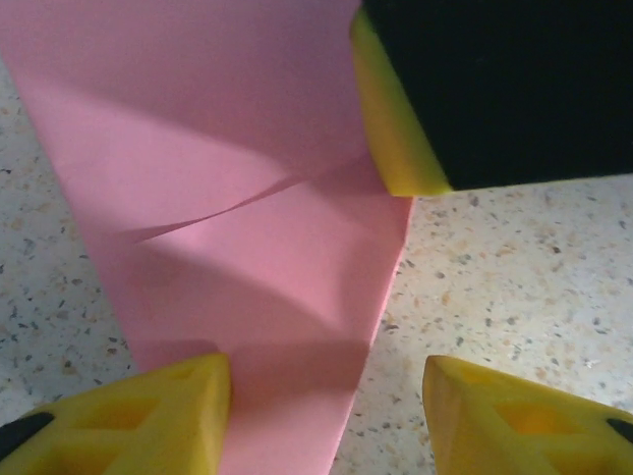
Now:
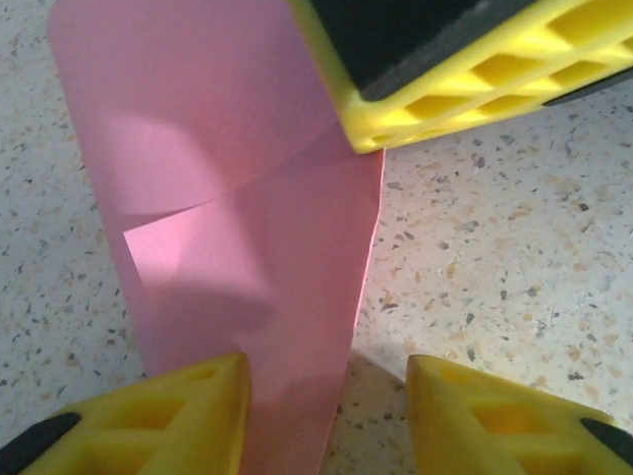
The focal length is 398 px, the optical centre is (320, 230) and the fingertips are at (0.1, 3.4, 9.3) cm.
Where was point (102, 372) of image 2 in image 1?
[103, 381]
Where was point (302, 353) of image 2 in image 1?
[310, 367]
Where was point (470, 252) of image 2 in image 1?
[462, 282]
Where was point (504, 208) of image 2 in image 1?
[492, 245]
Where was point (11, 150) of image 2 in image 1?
out of view
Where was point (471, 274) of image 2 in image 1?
[462, 303]
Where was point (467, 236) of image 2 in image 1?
[460, 268]
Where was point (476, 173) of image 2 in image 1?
[471, 211]
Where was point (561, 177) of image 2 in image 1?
[540, 222]
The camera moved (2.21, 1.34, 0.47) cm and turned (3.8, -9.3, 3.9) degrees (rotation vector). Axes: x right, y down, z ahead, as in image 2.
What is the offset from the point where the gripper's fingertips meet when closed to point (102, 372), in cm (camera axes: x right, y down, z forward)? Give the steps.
In image 1: (103, 381)
Lens distortion: small
Corrected for the turn = (103, 381) rotated by (-3.8, 9.3, -3.9) degrees = (187, 412)
Disparity in x = 187 − 102 = 85 px
Pixels from centre = 187 − 320 = -133 px
Depth = (focal length × move right − pixels from centre × move ahead) / disparity = (398 × 2.21 − (-133) × 0.47) / 85 = (879.58 − (-62.51)) / 85 = 942.09 / 85 = 11.1 cm
Right of the camera = (x − centre x) × depth / focal length = (102 − 320) × 11.1 / 398 = -6.1 cm
Down from the camera = (y − centre y) × depth / focal length = (372 − 230) × 11.1 / 398 = 4.0 cm
Offset = (right, down, depth) − fingertips = (-6.1, 4.0, 11.1) − (0.1, 3.4, 9.3) = (-6.2, 0.6, 1.8) cm
If I closed now, would that point be between the fingertips? no
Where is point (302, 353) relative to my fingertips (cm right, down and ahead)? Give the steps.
In image 1: (310, 367)
Lens distortion: small
Corrected for the turn = (310, 367) rotated by (-3.8, 9.3, -3.9) degrees = (386, 397)
Disparity in x = 386 − 302 = 84 px
Pixels from centre = 386 − 320 = 66 px
Depth = (focal length × move right − pixels from centre × move ahead) / disparity = (398 × 2.21 − 66 × 0.47) / 84 = (879.58 − 31.02) / 84 = 848.56 / 84 = 10.1 cm
Right of the camera = (x − centre x) × depth / focal length = (302 − 320) × 10.1 / 398 = -0.5 cm
Down from the camera = (y − centre y) × depth / focal length = (353 − 230) × 10.1 / 398 = 3.1 cm
Offset = (right, down, depth) − fingertips = (-0.5, 3.1, 10.1) − (0.1, 3.4, 9.3) = (-0.6, -0.3, 0.8) cm
If I closed now, would that point be between the fingertips? maybe
